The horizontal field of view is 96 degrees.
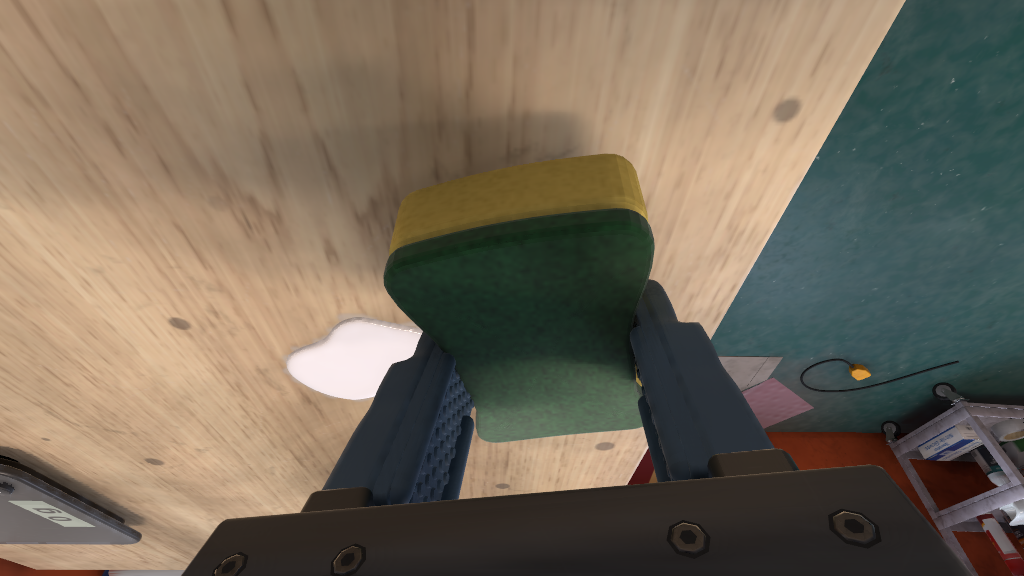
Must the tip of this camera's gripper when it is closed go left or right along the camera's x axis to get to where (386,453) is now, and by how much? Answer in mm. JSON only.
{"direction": "left", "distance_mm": 37}

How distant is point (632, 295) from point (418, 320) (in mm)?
54

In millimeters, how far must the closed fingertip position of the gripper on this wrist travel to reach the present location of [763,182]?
88

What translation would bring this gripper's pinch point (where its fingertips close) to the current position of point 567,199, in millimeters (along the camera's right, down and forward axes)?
(1, -35, -46)

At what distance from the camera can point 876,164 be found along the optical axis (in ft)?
3.865

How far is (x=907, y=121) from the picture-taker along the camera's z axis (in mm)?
1093

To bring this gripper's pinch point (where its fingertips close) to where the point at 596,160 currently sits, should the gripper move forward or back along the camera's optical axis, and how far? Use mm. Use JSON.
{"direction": "back", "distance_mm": 37}

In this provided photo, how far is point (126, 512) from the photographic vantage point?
39.8cm

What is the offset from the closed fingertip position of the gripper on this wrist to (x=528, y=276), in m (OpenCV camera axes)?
(-0.008, -0.017, -0.044)

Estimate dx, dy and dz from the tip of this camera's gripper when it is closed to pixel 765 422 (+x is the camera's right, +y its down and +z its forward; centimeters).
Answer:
(120.2, 62.9, 205.3)

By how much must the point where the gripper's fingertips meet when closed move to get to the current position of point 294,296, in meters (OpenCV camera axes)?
(-0.104, -0.011, 0.043)

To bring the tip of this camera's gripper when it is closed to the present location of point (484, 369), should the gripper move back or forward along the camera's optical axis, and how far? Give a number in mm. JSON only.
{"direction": "back", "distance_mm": 18}

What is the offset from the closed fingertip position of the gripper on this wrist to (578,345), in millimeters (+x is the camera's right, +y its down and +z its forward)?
(6, 1, -26)

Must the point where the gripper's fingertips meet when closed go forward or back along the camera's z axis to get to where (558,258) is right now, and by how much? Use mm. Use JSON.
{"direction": "back", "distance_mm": 49}

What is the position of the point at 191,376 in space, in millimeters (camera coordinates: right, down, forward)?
(-167, 46, 241)

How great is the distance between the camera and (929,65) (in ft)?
3.279

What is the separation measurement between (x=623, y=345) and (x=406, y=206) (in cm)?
6.9

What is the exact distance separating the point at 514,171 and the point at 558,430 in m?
0.095

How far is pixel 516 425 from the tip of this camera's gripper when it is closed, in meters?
0.036

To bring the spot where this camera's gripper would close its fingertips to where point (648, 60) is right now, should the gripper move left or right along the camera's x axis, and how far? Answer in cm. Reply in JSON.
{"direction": "right", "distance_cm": 2.5}
